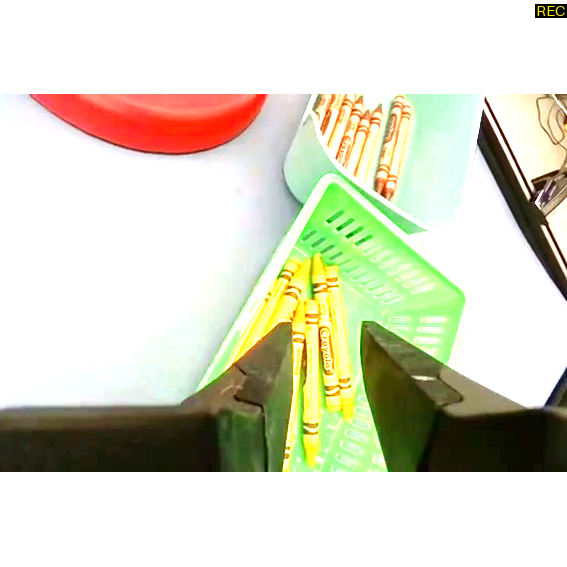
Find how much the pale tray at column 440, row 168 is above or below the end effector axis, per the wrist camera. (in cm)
Up: 4.8 cm.
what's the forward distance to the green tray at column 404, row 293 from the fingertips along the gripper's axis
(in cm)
10.1 cm.
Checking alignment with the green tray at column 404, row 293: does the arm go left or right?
Right.
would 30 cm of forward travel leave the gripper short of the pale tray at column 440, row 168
No.
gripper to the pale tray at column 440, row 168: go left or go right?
Right.
